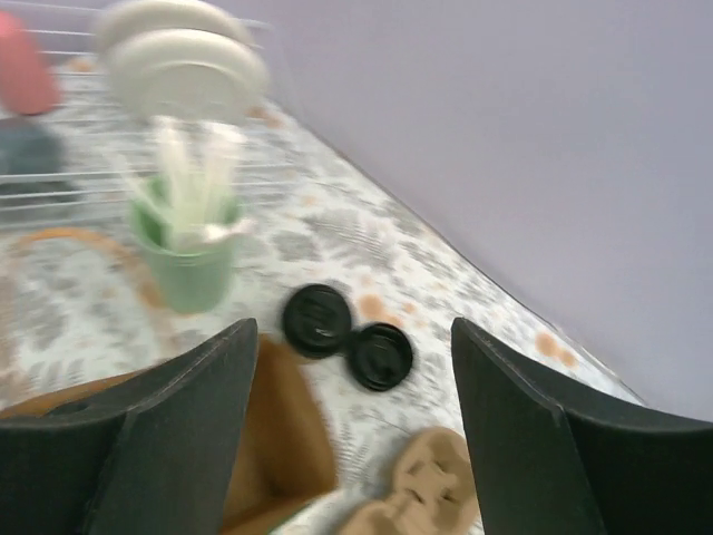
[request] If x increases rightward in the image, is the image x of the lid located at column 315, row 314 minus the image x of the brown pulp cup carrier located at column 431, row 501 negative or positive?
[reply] negative
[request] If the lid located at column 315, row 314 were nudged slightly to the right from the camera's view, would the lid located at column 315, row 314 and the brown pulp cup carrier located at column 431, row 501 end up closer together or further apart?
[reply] closer together
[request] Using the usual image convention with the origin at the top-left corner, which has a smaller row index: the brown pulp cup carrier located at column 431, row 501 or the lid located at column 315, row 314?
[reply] the lid
